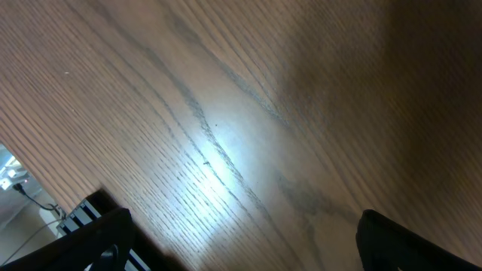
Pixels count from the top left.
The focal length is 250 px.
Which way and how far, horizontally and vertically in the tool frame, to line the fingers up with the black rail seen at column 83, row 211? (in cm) Left: 16.8 centimetres and down: 11.1 centimetres.
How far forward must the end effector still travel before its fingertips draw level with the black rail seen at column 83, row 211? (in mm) 123 millimetres.
